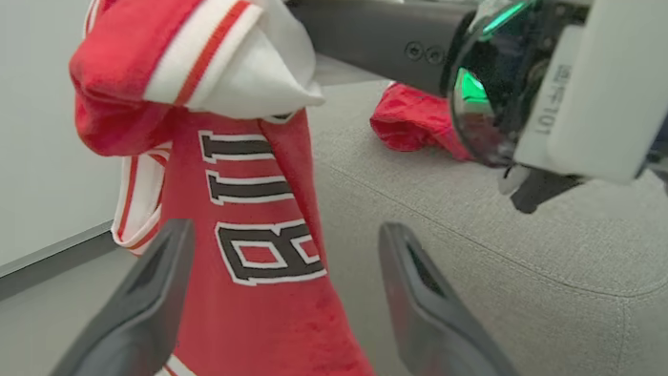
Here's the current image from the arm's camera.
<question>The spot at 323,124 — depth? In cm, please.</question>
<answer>58.4 cm</answer>
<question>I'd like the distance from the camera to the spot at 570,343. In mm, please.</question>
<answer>393 mm</answer>
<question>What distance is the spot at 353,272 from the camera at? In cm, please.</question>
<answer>50.5 cm</answer>
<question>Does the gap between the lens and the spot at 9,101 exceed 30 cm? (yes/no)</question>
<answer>Yes</answer>
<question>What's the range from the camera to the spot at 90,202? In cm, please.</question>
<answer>78.1 cm</answer>
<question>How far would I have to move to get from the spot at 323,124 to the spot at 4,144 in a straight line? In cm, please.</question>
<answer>48.0 cm</answer>
